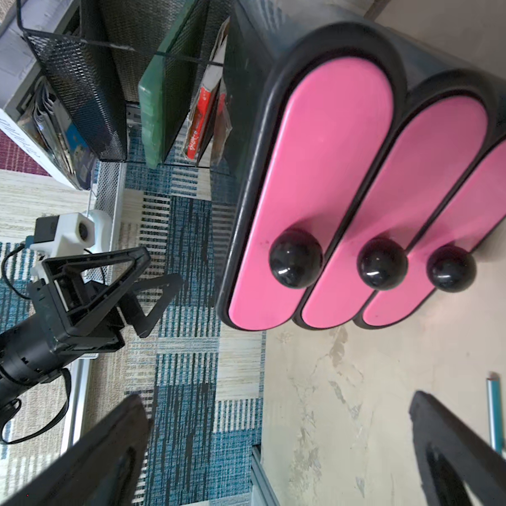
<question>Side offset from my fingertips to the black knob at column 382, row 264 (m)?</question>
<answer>right by 0.061</answer>
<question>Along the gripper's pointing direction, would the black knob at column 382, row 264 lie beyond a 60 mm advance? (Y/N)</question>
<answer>Y</answer>
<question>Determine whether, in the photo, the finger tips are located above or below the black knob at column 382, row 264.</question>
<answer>below</answer>
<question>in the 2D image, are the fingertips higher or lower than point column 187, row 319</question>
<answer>lower</answer>
